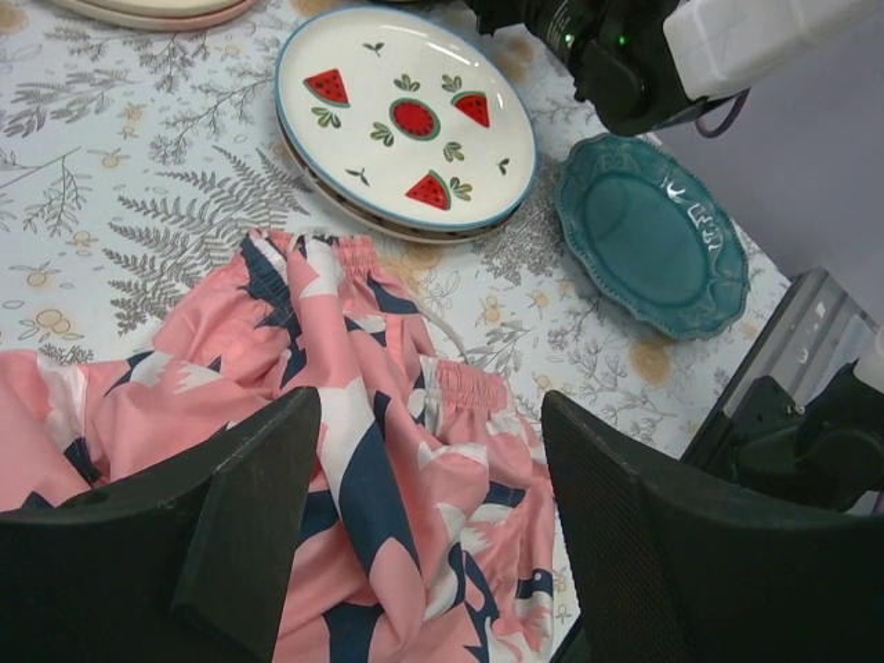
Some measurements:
Sideways distance, fingertips to the plate seen at [649, 234] (inches)?
7.7 right
what depth is the pink cloth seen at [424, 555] at
Give it in inches.
8.7
Give the depth of the plate seen at [649, 234] relative to the camera. Give it in inches.
19.0
